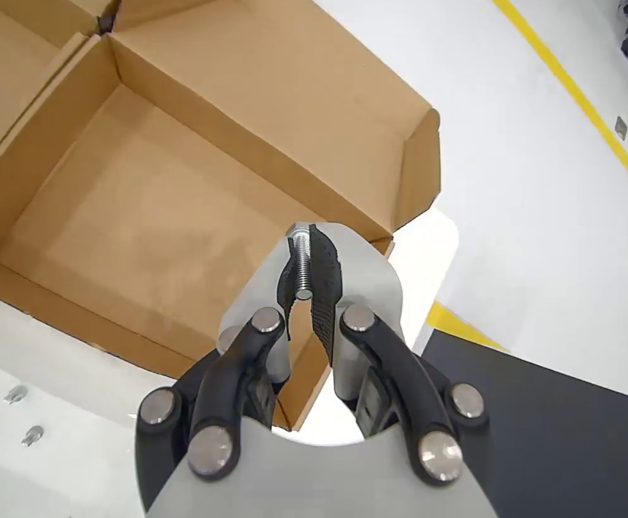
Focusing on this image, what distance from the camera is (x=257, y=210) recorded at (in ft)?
1.12

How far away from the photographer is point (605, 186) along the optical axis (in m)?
1.66

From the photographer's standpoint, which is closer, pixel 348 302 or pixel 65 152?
pixel 348 302

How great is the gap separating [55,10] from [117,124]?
10.2 centimetres

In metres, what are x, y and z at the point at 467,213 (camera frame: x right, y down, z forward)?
(0.689, -0.202, 1.339)

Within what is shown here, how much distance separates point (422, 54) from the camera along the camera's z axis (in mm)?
1257

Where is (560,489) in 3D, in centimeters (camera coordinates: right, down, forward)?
(52.4, 49.6, 59.2)

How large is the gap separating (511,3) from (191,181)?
2045 mm

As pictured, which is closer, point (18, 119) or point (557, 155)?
point (18, 119)

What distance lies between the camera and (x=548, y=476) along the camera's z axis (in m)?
0.62

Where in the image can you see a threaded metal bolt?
(300,265)

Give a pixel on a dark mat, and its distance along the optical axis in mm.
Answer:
(571, 429), 652 mm

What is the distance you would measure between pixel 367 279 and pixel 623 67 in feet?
9.61

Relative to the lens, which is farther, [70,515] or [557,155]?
[557,155]

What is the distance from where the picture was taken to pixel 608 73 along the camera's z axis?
5.485 ft

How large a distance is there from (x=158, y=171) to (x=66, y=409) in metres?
0.24

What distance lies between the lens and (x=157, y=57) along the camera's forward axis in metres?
0.25

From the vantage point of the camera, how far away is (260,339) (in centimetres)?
8.4

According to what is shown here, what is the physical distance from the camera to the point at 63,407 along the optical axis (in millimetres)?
289
